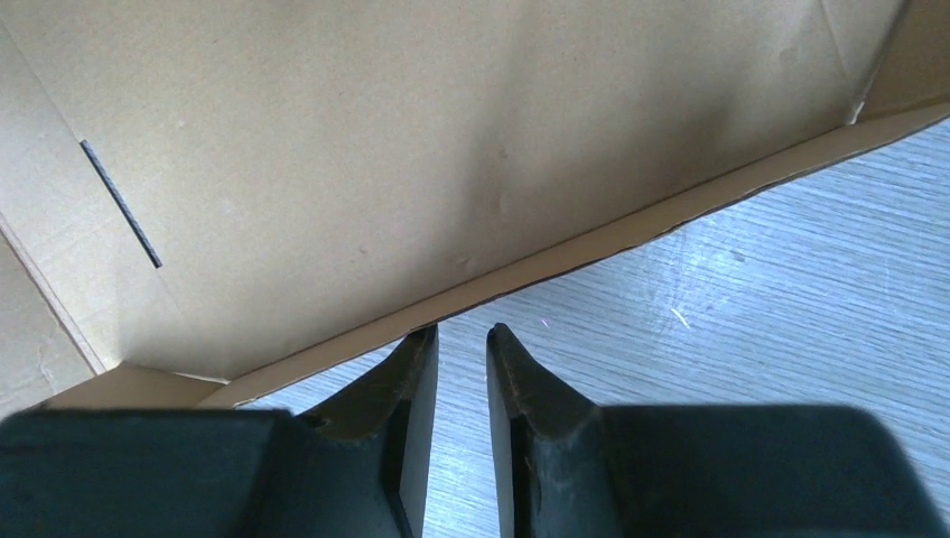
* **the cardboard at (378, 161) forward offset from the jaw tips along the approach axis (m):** 0.066
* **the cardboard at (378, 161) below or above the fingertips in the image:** above
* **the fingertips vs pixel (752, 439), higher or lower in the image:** higher
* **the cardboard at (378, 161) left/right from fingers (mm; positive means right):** -31
